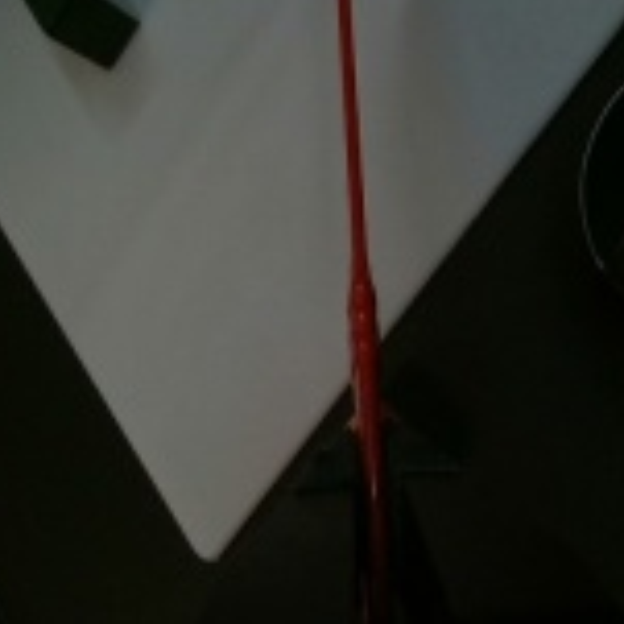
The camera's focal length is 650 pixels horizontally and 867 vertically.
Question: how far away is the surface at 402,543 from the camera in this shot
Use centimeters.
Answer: It's roughly 10.6 cm from the lens.

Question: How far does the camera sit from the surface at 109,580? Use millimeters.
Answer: Looks like 276 mm.

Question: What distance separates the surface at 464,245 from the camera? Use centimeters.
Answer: About 22.3 cm.

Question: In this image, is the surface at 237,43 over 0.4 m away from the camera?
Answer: no

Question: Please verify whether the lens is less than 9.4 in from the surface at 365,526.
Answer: yes

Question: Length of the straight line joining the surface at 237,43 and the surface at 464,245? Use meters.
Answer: They're about 0.107 m apart.

